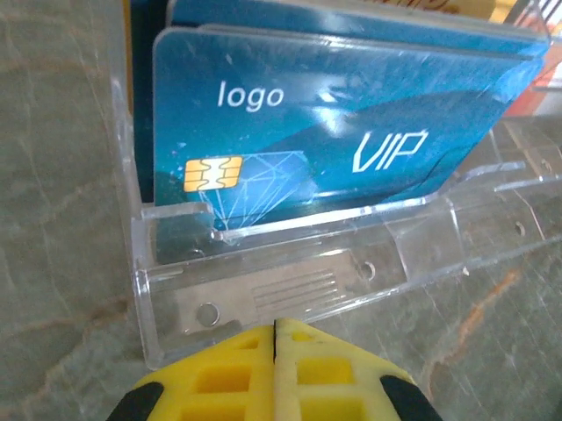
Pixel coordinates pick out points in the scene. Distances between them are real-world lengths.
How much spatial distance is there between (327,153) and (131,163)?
0.065 meters

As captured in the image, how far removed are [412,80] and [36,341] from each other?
108 mm

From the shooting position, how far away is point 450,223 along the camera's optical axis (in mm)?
158

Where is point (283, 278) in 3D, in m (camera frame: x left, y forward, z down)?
(-0.002, 0.119, 0.023)

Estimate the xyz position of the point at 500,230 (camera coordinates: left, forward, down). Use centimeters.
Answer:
(-11.2, 17.1, 0.9)

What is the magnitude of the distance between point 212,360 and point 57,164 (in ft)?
0.248

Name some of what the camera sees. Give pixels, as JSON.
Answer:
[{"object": "clear card tray", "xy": [290, 285]}]

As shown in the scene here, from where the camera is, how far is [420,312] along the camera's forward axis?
13.7 cm

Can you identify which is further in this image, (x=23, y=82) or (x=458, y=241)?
(x=458, y=241)

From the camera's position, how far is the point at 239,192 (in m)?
0.071

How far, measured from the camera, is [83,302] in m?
0.095

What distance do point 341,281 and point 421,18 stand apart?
91mm

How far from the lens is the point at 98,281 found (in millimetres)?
98

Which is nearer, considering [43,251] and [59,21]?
[43,251]

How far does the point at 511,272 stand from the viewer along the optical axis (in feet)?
0.541

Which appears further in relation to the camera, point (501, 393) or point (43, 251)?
point (501, 393)

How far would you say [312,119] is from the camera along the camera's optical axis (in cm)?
6.3

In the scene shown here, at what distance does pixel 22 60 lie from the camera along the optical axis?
107 mm
